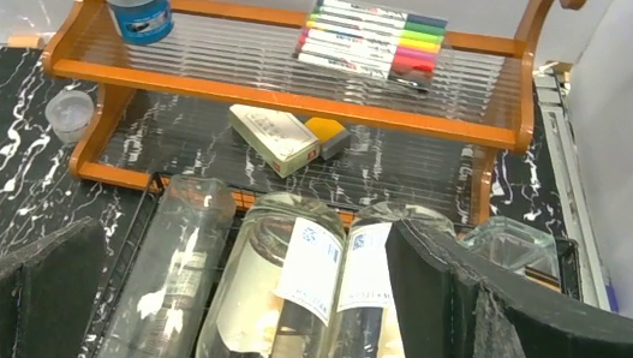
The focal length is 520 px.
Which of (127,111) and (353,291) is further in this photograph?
(127,111)

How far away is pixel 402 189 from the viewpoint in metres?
0.64

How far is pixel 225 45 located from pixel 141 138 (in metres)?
0.20

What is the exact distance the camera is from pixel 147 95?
720 millimetres

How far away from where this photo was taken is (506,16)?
630mm

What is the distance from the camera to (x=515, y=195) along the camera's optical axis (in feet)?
2.11

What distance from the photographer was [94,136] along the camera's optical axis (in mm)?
637

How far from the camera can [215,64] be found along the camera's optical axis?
1.761 feet

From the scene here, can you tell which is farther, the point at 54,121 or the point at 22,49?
the point at 22,49

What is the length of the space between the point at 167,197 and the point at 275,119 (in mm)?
225

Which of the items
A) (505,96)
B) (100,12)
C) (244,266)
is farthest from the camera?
(100,12)

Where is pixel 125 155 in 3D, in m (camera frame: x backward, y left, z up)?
(-0.660, 0.250, 0.031)

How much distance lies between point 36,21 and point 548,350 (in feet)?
2.89

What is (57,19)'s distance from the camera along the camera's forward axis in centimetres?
76.4

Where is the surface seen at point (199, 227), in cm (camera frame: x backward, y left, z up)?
(-42.2, 9.6, -4.0)

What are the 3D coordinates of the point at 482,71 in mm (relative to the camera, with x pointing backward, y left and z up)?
(-549, -169, 111)

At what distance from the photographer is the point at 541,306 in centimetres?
8.5

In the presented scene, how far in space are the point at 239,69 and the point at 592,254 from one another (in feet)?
1.47

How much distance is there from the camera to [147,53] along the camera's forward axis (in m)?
0.54

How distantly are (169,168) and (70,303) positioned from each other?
0.55 m

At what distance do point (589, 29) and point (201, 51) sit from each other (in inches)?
20.28

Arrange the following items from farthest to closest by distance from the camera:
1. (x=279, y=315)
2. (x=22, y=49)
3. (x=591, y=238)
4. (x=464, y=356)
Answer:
(x=22, y=49) > (x=591, y=238) > (x=279, y=315) > (x=464, y=356)
